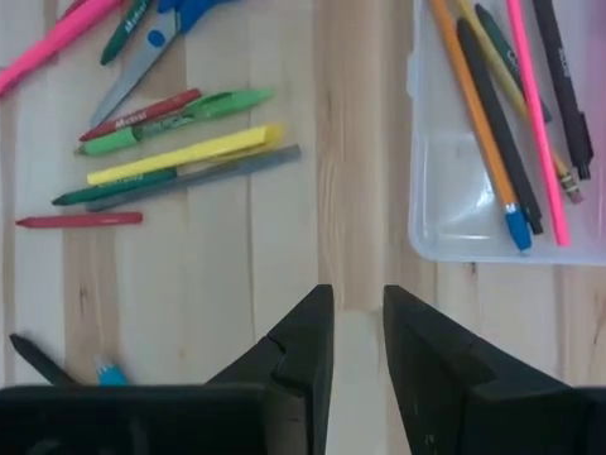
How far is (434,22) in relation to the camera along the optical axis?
264 mm

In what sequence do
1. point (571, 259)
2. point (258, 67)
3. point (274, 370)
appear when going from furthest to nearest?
point (258, 67)
point (571, 259)
point (274, 370)

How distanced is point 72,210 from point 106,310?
73 millimetres

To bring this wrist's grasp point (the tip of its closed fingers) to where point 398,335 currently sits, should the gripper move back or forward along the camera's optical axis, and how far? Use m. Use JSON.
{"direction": "back", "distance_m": 0.020}

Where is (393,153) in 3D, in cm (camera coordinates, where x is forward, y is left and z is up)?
(26.9, -6.0, 4.9)

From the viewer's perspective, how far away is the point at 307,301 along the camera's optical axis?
9.4 centimetres

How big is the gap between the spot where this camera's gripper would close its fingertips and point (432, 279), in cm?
17.3

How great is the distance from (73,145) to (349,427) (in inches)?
10.57

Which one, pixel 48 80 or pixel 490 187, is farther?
pixel 48 80

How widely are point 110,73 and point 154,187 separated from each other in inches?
3.39

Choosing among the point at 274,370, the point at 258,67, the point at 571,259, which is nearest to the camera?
the point at 274,370

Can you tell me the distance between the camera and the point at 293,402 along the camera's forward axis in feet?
0.151

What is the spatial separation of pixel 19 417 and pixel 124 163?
0.273 meters

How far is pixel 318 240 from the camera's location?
27.3 centimetres

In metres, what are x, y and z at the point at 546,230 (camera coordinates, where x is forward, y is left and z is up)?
(0.254, -0.155, -0.002)

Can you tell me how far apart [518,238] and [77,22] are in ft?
1.055

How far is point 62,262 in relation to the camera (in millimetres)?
288

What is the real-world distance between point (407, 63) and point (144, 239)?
21.2cm

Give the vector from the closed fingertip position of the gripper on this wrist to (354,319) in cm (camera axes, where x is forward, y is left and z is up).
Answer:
(16.2, -1.9, -4.1)

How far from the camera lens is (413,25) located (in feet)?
0.878

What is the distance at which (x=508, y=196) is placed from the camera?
25.2 cm

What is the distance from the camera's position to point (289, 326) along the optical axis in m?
0.079

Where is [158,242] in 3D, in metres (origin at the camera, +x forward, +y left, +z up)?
(0.282, 0.098, -0.010)

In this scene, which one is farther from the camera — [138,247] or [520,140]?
[138,247]

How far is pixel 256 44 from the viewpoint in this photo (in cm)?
27.7

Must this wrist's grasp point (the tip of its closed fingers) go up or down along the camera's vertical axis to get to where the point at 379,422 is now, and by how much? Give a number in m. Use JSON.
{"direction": "down", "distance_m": 0.110}
